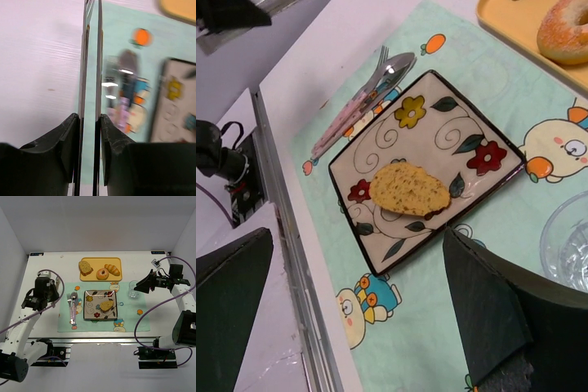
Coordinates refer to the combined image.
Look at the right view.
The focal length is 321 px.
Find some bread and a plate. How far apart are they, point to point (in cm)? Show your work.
Bread: pixel (410, 189), depth ~ 37.5 cm
Plate: pixel (469, 139), depth ~ 36.9 cm
Offset in the image plane ~ 8.9 cm
Depth offset = 37.5 - 36.9 = 0.6 cm
Distance = sqrt(offset in the image plane**2 + depth offset**2) = sqrt(8.9**2 + 0.6**2) = 8.9 cm
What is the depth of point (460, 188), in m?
0.356
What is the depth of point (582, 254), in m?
0.264
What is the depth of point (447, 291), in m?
0.333
